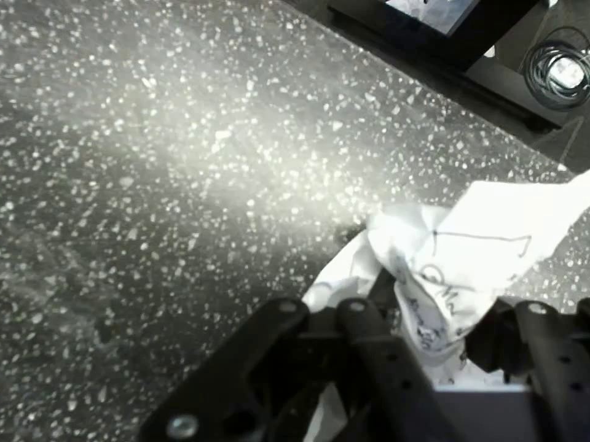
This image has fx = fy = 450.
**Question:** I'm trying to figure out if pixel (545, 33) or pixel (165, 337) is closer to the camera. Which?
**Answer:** Should be pixel (165, 337).

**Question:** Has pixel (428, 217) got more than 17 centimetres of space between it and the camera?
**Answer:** no

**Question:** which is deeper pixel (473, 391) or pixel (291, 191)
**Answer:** That's pixel (291, 191).

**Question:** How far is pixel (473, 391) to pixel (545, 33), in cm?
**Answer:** Looks like 128.5 centimetres.

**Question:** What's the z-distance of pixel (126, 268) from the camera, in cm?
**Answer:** It's about 17.1 centimetres away.

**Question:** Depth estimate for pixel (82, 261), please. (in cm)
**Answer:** 17.1 centimetres, roughly.

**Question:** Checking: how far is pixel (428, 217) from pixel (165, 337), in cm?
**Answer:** About 10.4 centimetres apart.

